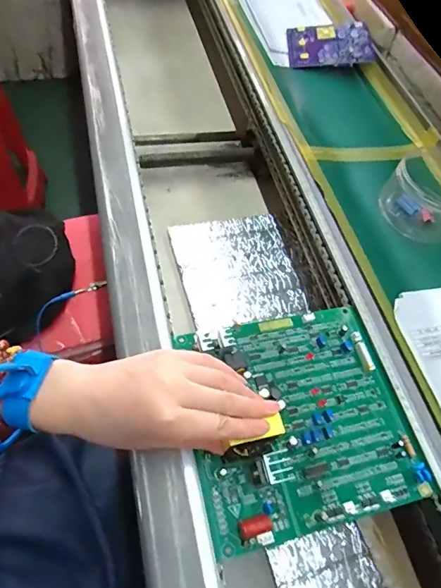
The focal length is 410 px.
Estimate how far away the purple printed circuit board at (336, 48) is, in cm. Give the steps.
Endpoints: (287, 51), (372, 42)
Physical size ≈ 13.3 cm
Apparent size = √((372 - 287)² + (51 - 42)²) = 85 px
Depth = focal length · physical size / apparent size = 410 · 13.3 / 85 = 64.2 cm
